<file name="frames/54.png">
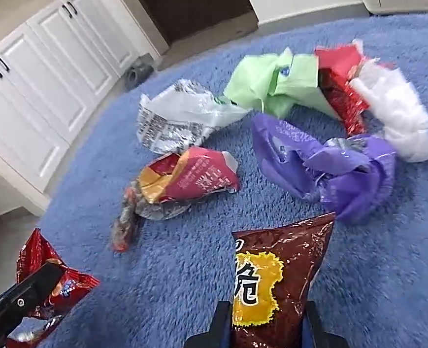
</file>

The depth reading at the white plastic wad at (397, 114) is 14.7 centimeters.
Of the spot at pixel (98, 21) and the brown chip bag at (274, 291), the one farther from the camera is the spot at pixel (98, 21).
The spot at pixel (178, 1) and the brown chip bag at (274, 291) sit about 259.2 centimeters from each other.
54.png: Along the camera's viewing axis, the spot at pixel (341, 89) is 18.5 centimeters out.
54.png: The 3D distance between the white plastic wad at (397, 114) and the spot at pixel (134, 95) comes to 42.6 centimeters.
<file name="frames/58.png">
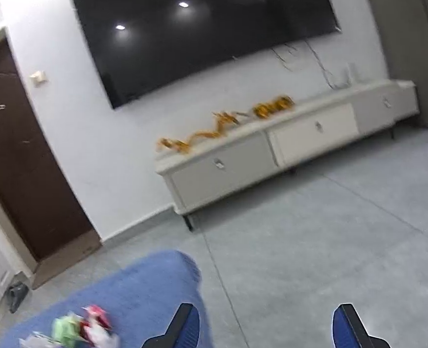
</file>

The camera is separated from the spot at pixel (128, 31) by 163.0 centimeters.
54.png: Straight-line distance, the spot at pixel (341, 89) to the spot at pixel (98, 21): 239.4 centimeters.
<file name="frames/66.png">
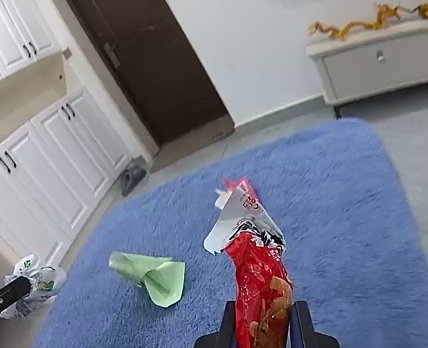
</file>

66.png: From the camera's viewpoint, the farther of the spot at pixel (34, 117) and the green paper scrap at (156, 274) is the spot at pixel (34, 117).
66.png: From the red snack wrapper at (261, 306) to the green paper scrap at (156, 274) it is 25.8 centimeters.
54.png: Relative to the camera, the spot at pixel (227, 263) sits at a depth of 18.4 centimeters.
